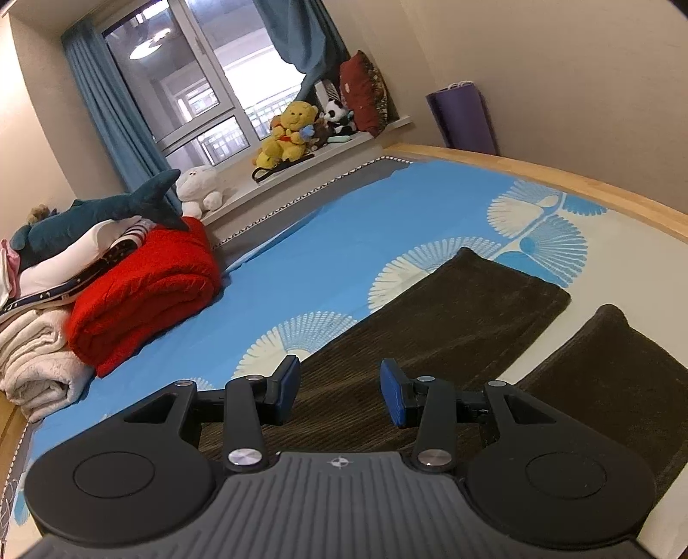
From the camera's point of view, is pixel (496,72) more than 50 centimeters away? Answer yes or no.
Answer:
Yes.
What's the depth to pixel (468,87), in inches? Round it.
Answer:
40 inches.
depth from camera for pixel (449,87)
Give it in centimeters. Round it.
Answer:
108 centimeters.
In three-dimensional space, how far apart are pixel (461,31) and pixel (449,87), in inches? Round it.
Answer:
10 inches.
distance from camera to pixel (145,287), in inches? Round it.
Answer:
31 inches.
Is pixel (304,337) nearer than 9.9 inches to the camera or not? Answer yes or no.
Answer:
No.
